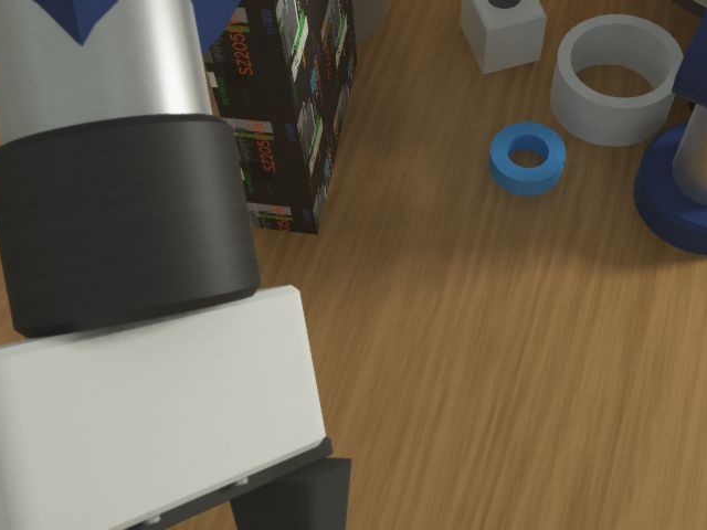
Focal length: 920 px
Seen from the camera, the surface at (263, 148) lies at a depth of 62.4 cm.
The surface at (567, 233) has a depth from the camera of 70.1 cm.
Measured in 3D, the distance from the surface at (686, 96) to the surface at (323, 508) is 41.2 cm.
